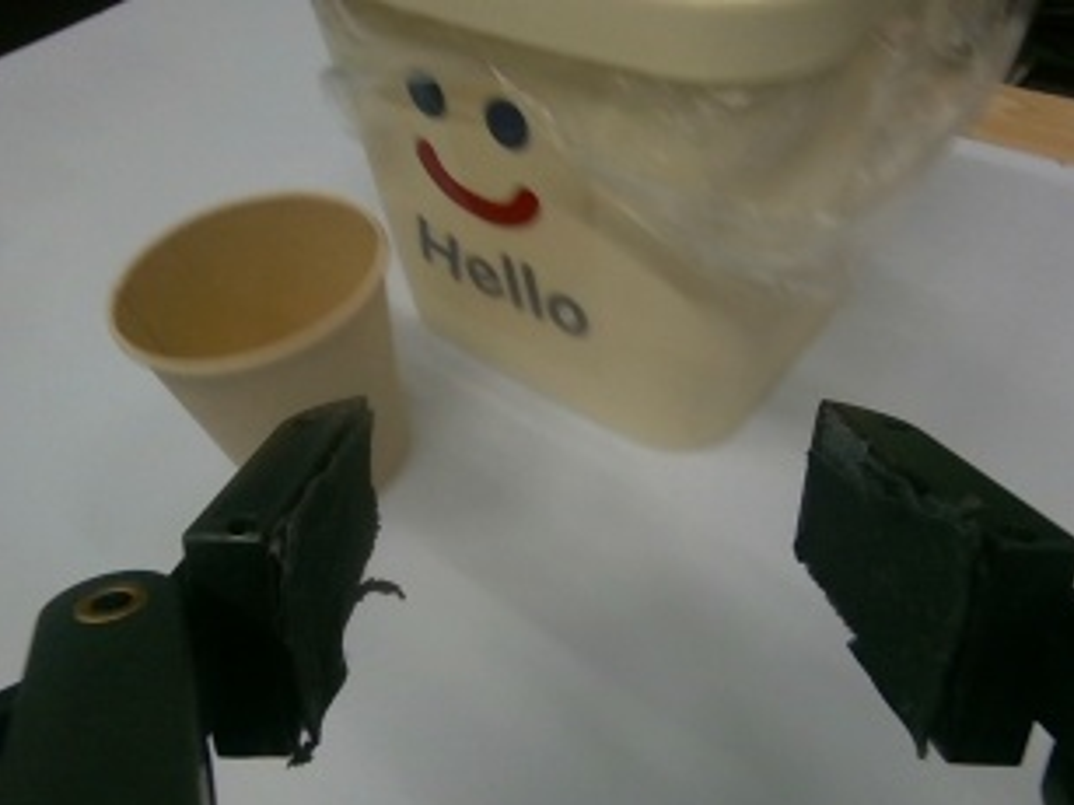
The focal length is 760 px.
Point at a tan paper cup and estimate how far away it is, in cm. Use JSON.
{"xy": [250, 299], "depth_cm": 23.8}
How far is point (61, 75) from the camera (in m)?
0.49
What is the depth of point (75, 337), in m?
0.32
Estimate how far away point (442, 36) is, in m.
0.18
